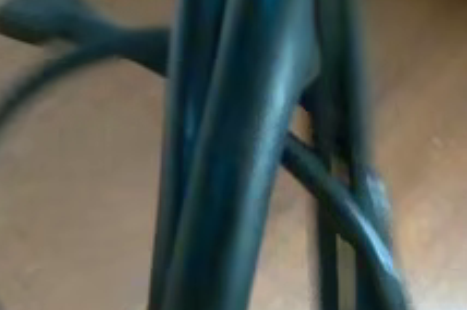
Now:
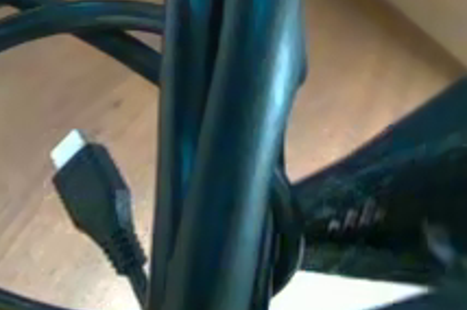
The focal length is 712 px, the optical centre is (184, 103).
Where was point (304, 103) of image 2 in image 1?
out of view
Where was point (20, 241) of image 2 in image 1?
hidden
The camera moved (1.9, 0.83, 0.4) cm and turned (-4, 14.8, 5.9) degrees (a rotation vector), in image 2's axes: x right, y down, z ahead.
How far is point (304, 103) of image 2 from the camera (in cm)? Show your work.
Same point in image 1: out of view, so can't triangulate
Estimated depth ~ 69.1 cm
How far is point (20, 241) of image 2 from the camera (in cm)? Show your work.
Same point in image 1: hidden, so can't triangulate
Estimated depth ~ 48.7 cm
